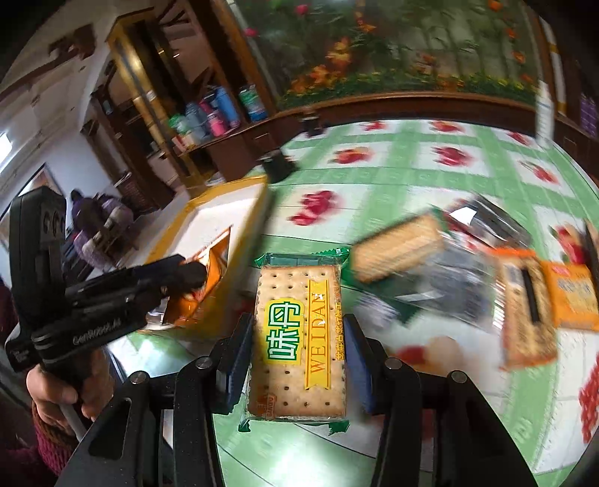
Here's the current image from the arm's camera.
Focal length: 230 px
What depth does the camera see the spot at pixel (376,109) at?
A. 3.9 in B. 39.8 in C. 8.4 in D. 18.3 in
B
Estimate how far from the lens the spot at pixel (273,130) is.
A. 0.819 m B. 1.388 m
B
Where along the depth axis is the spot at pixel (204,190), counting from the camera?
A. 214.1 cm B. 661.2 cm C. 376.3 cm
A
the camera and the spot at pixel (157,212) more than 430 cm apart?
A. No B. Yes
A
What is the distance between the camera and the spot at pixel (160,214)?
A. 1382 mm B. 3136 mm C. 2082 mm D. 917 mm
B
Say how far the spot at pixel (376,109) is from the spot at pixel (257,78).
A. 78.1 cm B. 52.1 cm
A
